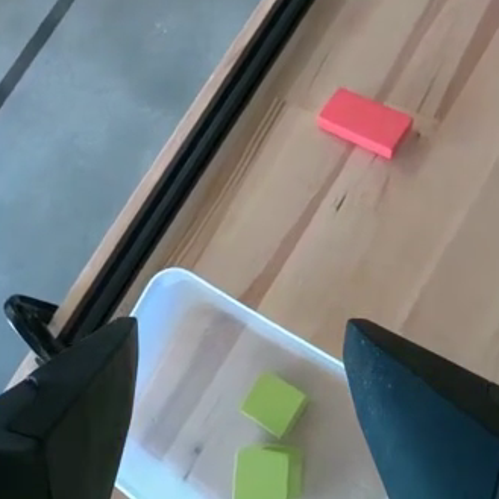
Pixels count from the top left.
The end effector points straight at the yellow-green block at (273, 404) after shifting 31mm to the right and 130mm down.
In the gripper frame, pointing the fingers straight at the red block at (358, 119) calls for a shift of 99mm to the right and 29mm up.
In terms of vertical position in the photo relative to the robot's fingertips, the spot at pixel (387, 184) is further up.
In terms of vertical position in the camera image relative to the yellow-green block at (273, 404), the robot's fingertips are further up.
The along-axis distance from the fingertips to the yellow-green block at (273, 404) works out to 154mm.
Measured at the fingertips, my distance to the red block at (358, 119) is 288mm.
